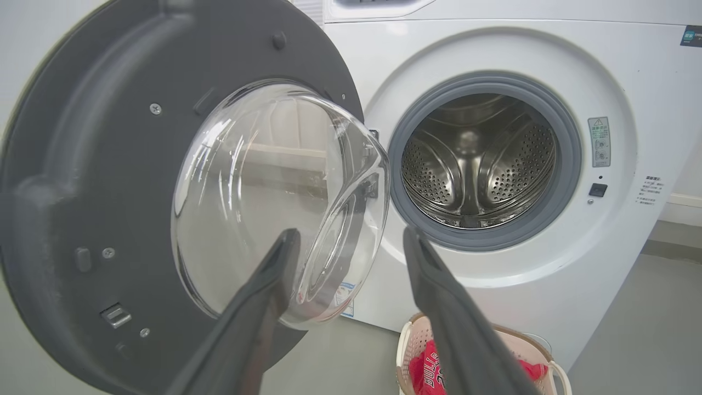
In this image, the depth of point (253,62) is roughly 25.7 centimetres.
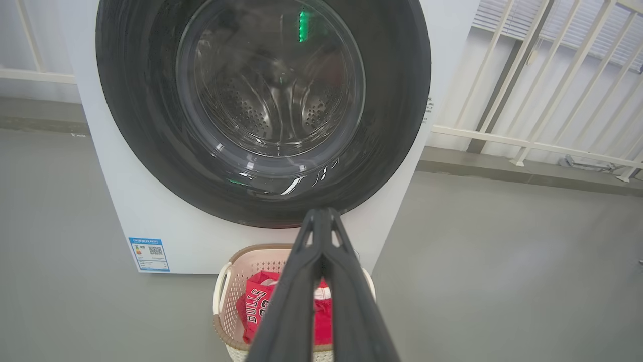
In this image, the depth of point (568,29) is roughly 133.5 centimetres.
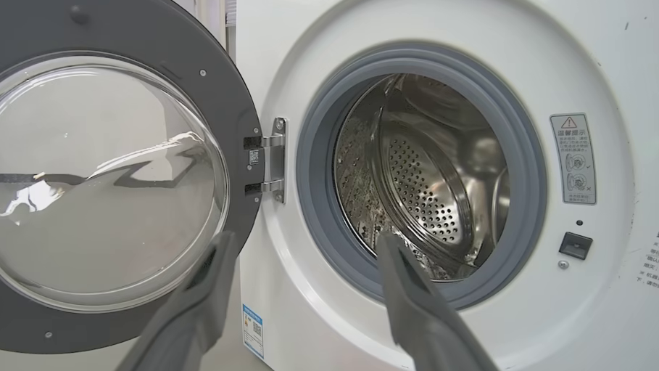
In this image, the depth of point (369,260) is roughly 61.5 centimetres.
